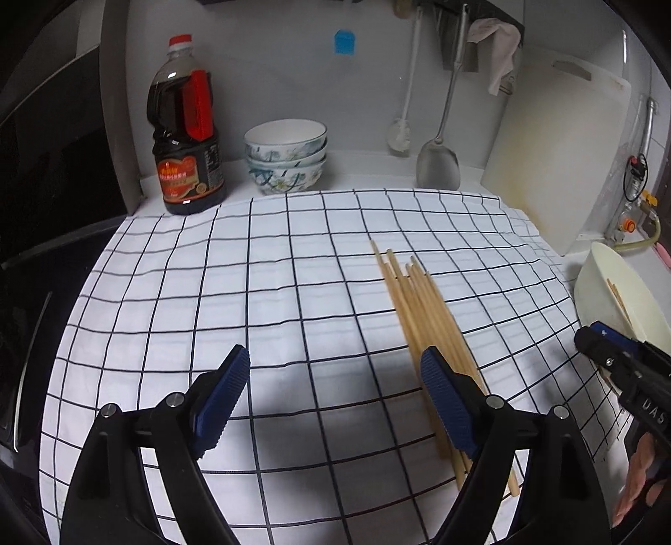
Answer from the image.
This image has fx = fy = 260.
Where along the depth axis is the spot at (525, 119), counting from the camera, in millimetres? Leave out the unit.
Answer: 339
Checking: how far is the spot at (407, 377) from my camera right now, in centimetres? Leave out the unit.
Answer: 18.2
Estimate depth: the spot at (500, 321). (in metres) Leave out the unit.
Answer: 0.227
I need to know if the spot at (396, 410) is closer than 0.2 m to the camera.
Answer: yep
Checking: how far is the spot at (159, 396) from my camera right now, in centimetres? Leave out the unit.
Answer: 14.4
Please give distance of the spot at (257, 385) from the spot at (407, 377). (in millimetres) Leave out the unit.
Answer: 112
